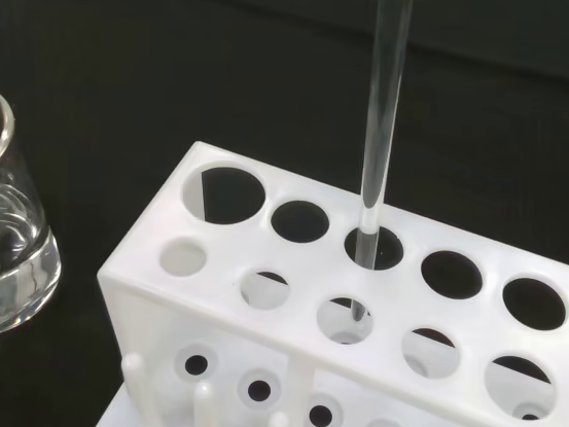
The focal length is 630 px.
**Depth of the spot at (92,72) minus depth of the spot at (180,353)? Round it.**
about 0.12 m

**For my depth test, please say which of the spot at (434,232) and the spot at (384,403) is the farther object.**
the spot at (384,403)

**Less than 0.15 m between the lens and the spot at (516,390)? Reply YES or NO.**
NO

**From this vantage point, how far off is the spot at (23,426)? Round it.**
about 0.27 m

